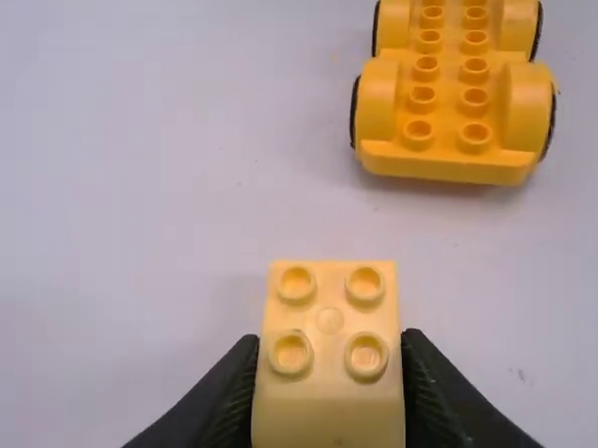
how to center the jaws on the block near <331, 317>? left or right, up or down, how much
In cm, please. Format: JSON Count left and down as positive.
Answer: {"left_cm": 0.0, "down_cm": -1.0}
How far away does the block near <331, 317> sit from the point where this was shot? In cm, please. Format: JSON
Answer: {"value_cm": 9.1}
